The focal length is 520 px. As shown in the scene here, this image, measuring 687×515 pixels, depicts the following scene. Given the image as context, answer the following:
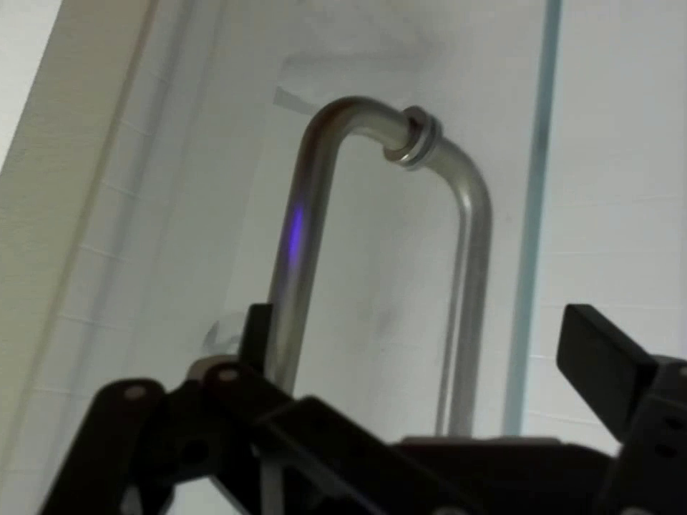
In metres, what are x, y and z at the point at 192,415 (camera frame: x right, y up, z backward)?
(-0.032, -0.033, -0.109)

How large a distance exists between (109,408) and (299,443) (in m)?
0.040

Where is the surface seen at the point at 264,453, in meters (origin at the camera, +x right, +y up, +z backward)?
(-0.014, -0.035, -0.094)

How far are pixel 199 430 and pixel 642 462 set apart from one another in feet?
0.268

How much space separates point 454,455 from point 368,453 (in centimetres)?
1.8

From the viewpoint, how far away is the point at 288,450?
0.088 metres

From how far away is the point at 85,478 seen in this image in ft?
0.271

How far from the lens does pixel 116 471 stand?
84 mm

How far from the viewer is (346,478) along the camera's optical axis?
0.259 ft

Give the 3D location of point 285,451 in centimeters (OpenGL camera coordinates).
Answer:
(-1.0, -3.3, -8.8)

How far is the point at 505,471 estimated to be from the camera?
0.296 ft

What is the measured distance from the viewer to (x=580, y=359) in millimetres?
152

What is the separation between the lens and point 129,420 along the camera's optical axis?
0.317 feet

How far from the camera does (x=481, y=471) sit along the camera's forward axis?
0.296 ft

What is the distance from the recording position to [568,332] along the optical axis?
0.161 meters
